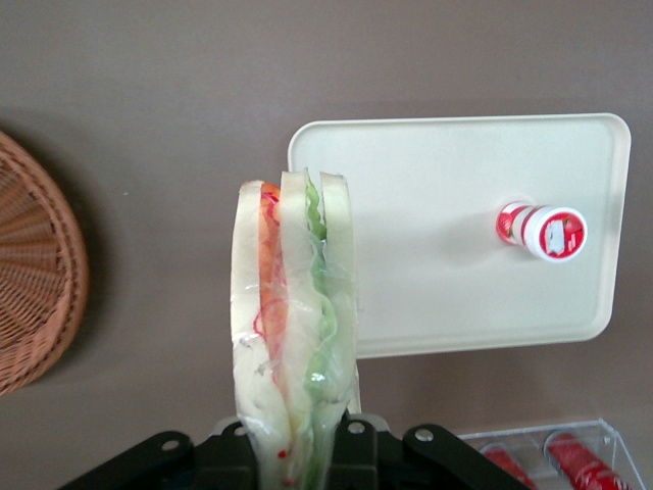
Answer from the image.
**Question:** what depth is point (427, 226) at
Tell me briefly.
**Answer:** 0.441 m, roughly.

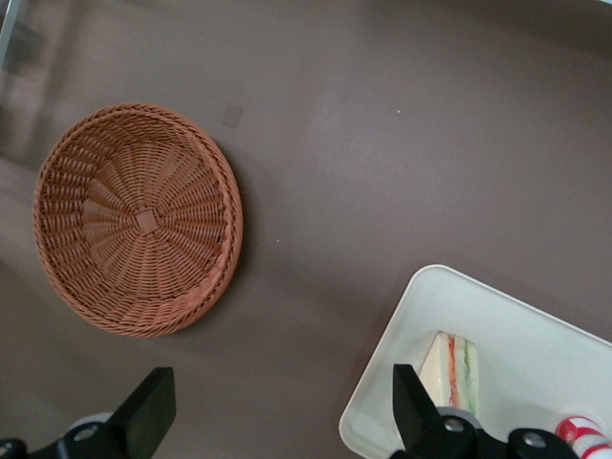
**Question:** what depth is point (579, 80) at
Tell me briefly.
**Answer:** 0.421 m, roughly.

